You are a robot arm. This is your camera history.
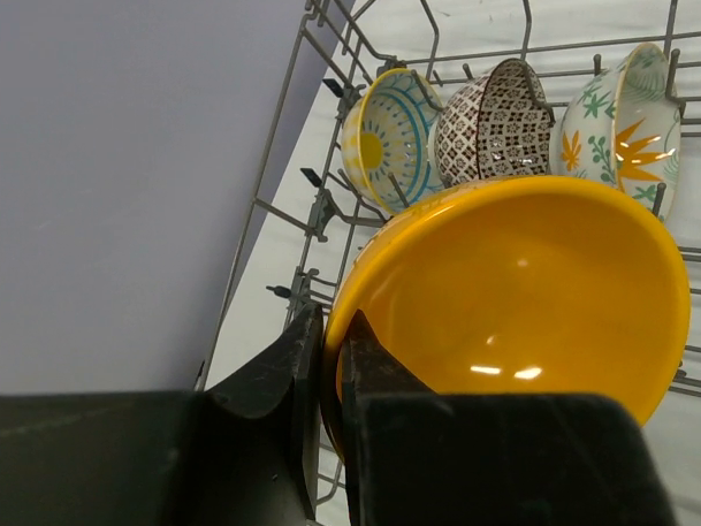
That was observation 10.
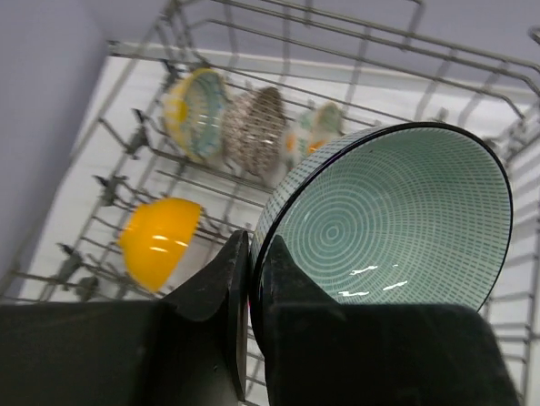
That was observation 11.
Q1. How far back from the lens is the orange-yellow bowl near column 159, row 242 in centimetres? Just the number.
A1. 35.6

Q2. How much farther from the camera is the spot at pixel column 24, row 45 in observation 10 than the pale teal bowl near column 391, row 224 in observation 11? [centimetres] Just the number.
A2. 16.0

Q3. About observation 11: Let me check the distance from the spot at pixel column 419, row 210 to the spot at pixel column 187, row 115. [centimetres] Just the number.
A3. 41.1

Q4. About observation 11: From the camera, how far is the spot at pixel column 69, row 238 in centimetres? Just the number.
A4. 51.3

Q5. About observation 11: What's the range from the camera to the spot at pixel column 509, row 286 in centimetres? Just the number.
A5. 47.5

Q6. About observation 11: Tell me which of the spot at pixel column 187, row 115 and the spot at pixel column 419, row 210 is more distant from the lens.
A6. spot at pixel column 187, row 115

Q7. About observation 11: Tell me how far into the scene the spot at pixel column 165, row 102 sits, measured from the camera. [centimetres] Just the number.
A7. 44.6

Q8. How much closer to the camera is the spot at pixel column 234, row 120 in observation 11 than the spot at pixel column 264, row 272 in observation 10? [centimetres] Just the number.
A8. 10.2

